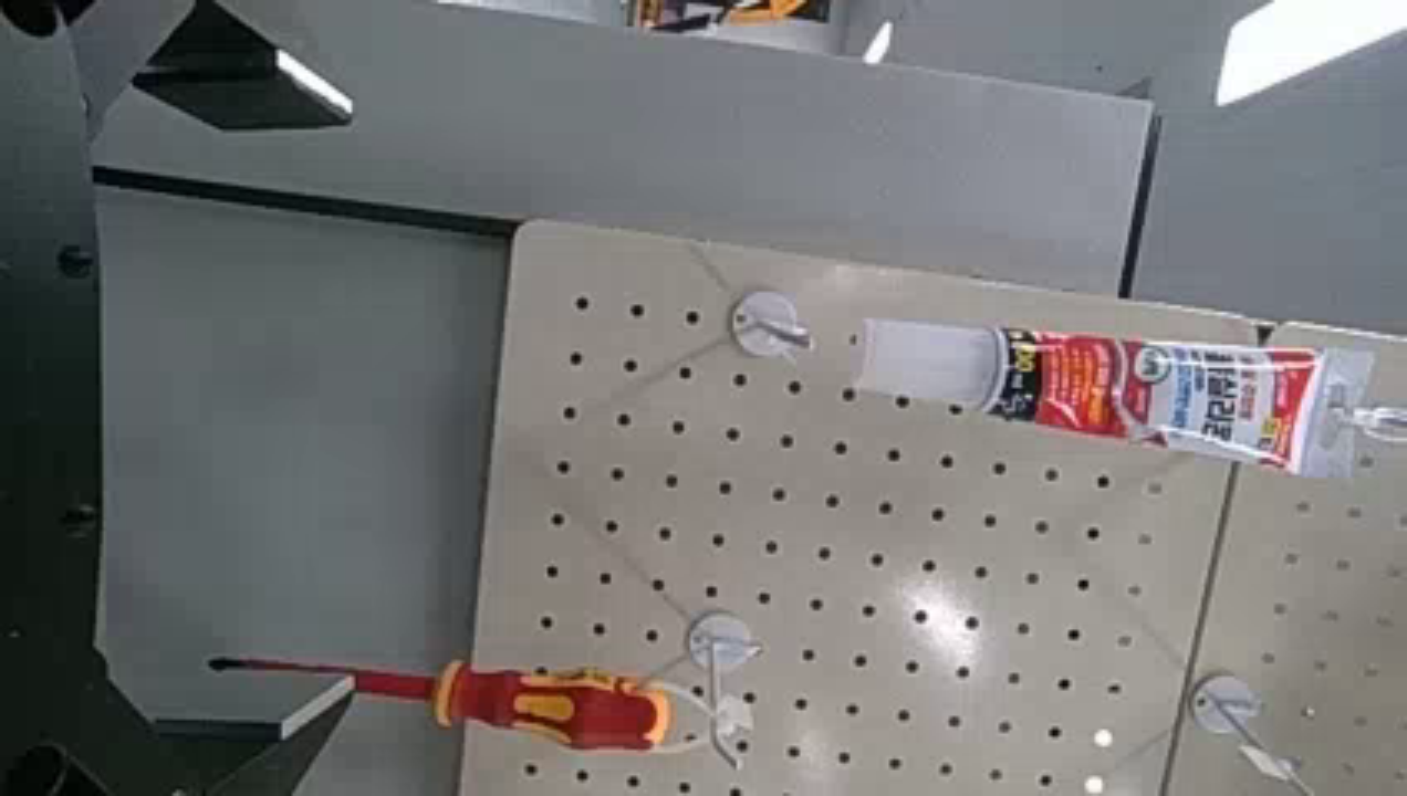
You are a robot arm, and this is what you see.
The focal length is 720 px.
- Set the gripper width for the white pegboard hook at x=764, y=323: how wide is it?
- The real width of the white pegboard hook at x=764, y=323 is roughly 3.6 cm.
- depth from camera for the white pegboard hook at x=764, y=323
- The image puts the white pegboard hook at x=764, y=323 at a depth of 37.0 cm.
